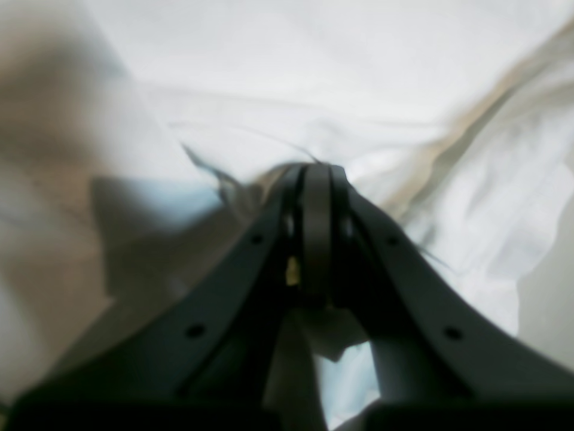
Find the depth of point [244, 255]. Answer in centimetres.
8.0 centimetres
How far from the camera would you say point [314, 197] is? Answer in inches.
3.8 inches
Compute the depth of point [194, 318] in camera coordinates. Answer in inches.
2.5 inches
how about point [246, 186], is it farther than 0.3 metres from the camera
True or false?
False
